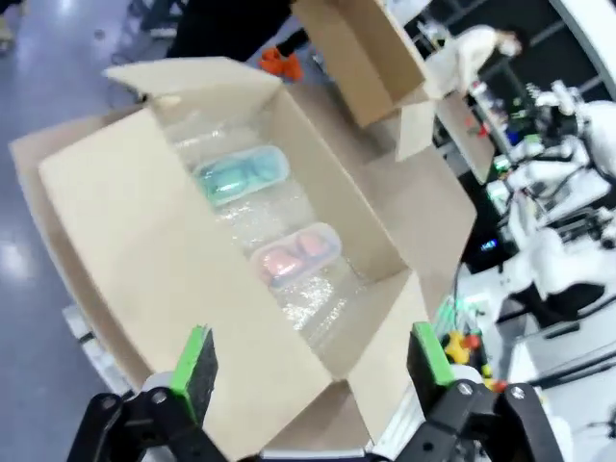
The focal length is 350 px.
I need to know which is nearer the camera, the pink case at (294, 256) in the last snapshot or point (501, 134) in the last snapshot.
the pink case at (294, 256) in the last snapshot

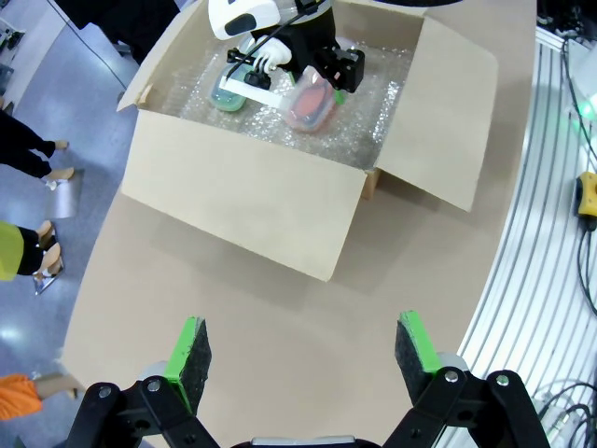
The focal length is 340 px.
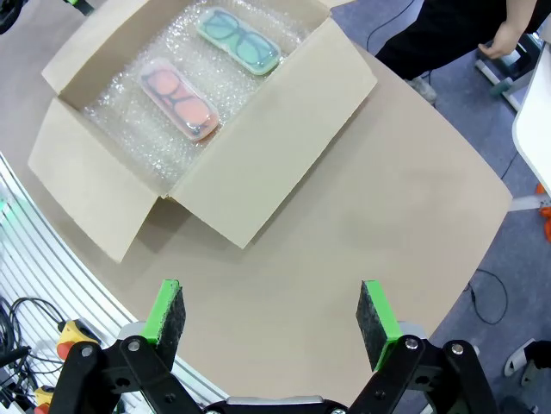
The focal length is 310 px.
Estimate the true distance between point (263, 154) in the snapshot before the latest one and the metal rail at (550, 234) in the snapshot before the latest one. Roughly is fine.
0.53 meters

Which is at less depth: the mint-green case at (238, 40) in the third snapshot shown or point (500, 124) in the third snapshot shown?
the mint-green case at (238, 40) in the third snapshot shown

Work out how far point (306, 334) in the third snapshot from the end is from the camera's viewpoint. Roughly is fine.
0.46 meters

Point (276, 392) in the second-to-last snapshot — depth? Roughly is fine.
0.42 meters

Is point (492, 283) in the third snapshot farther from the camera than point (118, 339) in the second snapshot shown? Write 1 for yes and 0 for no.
1

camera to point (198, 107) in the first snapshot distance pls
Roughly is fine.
0.40 meters

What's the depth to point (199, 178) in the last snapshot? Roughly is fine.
0.37 meters

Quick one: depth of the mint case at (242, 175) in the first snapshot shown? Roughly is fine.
0.46 meters

